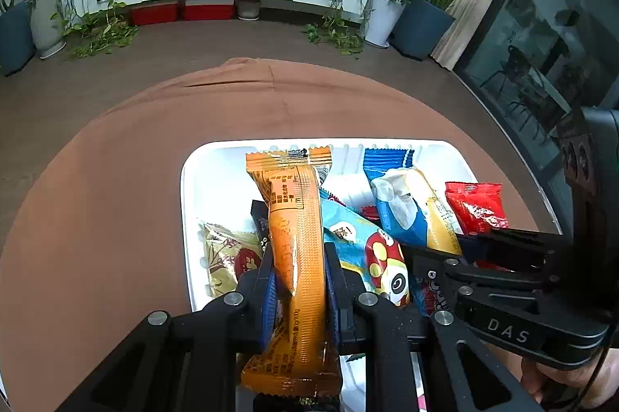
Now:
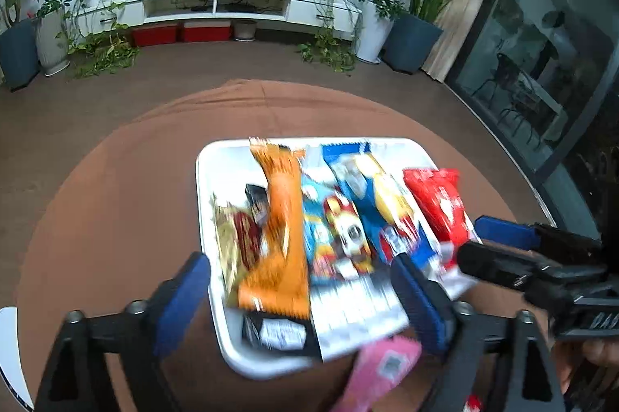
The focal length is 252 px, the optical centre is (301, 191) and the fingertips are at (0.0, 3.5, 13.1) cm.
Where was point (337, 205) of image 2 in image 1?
[383, 250]
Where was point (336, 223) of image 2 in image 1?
[383, 277]
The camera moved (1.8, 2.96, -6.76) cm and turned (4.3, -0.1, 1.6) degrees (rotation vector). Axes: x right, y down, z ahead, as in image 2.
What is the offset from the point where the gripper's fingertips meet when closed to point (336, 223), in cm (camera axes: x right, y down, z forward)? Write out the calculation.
In image 1: (383, 277)
Lens distortion: small
Without the rotation = (383, 277) rotated by (-4.3, 0.1, -1.6) degrees = (389, 296)
Disparity in y = 296 - 223 = 73 px
Pixels from centre = 296 - 191 = 105 px
Depth = (focal length × move down - pixels from centre × move ahead) / disparity = (252 × 2.96 - 105 × (-6.76)) / 73 = (745.92 - (-709.8)) / 73 = 1455.72 / 73 = 19.9 cm
Right of the camera = (x - centre x) × depth / focal length = (336 - 301) × 19.9 / 252 = 2.8 cm
Down from the camera = (y - centre y) × depth / focal length = (223 - 191) × 19.9 / 252 = 2.5 cm
Offset = (right, down, depth) - fingertips = (2.8, 2.5, 19.9) - (0.0, 3.5, 13.1) = (2.8, -1.0, 6.8) cm
Between the fingers? no
